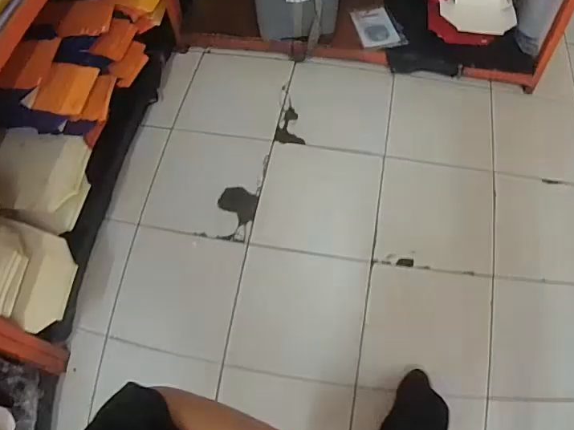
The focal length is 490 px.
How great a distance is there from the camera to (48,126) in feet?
4.676

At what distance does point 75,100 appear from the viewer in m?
1.379

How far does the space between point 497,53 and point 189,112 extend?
1228 millimetres

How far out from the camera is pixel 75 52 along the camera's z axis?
141.5cm

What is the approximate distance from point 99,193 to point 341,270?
87.0 cm

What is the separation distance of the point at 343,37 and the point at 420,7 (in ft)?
1.128

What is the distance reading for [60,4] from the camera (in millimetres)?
1321

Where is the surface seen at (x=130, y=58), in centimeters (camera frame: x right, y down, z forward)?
(-58.3, -55.1, 166.6)

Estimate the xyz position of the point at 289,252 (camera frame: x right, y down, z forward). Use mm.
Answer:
(6, 123, 1626)

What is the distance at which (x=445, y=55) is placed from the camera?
70.68 inches

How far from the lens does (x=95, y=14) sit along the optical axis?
1.479 m

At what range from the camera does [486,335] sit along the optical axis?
1.420 meters

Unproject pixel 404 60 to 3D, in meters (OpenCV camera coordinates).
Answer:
(0.460, -0.618, 1.857)

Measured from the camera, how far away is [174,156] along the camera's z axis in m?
1.812

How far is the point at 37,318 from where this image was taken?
122.8cm
